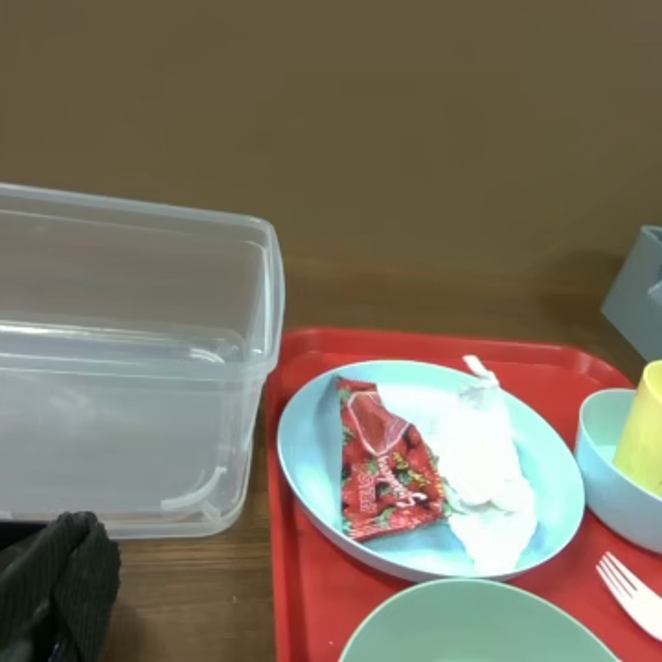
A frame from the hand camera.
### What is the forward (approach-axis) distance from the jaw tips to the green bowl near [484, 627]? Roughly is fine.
About 10 cm.

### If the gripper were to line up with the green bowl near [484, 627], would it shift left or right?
Right.

